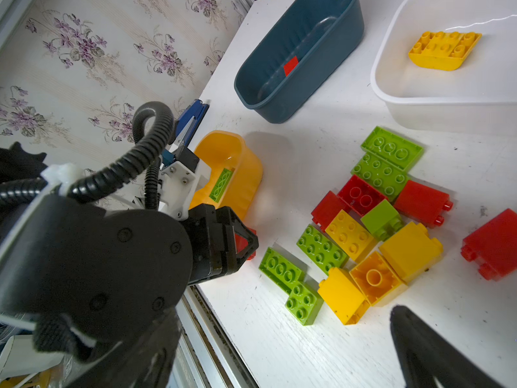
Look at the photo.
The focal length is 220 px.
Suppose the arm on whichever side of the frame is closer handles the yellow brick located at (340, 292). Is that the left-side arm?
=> No
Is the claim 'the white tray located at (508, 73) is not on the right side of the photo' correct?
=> No
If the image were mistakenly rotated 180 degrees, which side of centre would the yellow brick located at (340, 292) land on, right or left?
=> Left
